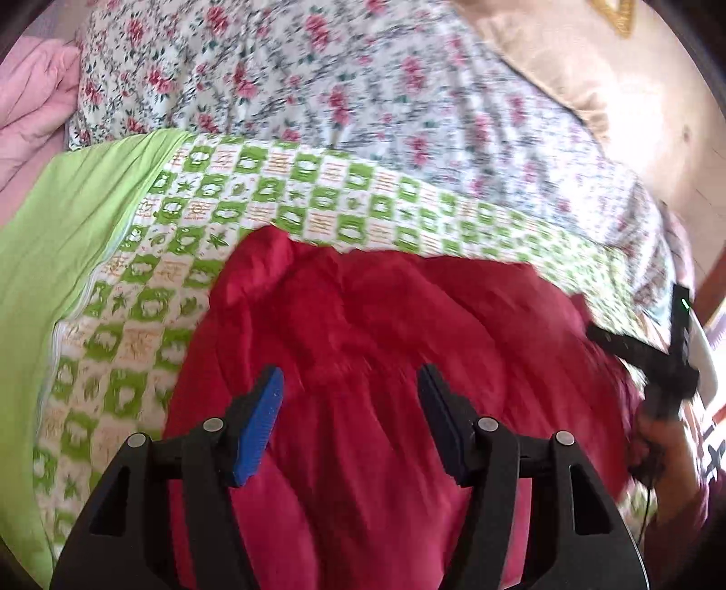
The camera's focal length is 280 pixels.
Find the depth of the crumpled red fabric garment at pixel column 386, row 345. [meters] 0.161
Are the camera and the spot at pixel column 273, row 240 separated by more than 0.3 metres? No
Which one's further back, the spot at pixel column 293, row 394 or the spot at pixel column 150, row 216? spot at pixel column 150, row 216
